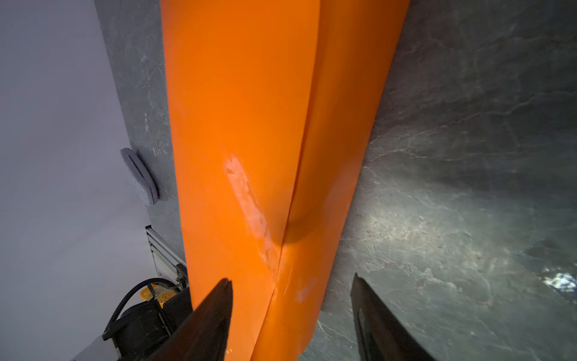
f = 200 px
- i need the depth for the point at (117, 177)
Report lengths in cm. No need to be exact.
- Approx. 53 cm
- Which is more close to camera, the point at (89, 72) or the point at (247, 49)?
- The point at (247, 49)
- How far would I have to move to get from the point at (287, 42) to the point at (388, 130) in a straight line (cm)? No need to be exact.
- Approx. 9 cm
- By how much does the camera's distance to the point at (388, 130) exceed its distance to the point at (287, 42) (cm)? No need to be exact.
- Approx. 6 cm
